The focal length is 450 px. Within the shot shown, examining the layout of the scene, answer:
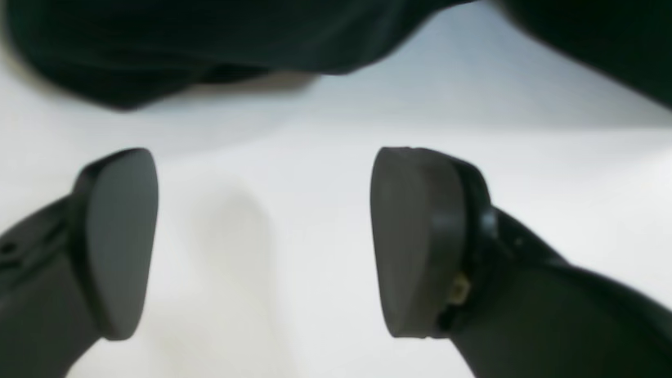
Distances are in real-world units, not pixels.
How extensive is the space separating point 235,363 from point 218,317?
1.8cm

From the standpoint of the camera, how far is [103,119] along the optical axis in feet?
0.582

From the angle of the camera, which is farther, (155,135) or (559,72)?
(559,72)

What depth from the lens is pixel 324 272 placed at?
0.177 m

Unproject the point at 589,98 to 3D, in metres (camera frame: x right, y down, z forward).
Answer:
(0.127, -0.046, 0.247)

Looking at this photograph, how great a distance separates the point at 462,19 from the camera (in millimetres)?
250

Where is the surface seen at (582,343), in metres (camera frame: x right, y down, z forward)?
(0.035, 0.022, 0.068)

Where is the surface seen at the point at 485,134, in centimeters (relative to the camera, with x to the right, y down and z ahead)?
(7.0, -2.6, 22.5)

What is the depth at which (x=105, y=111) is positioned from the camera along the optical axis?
0.587 ft

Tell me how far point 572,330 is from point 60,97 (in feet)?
0.633

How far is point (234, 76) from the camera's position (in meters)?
0.197

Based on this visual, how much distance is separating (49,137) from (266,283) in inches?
4.16

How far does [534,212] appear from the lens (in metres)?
0.215

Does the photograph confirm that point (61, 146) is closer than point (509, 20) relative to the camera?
Yes

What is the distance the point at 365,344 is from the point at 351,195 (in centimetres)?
6.1

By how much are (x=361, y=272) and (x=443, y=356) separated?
0.145ft

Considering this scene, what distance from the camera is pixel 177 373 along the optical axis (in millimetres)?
149

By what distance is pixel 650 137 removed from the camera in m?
0.245

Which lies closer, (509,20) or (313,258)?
(313,258)

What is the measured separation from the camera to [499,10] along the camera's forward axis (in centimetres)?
25.8

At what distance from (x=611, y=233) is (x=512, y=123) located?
6.6 centimetres
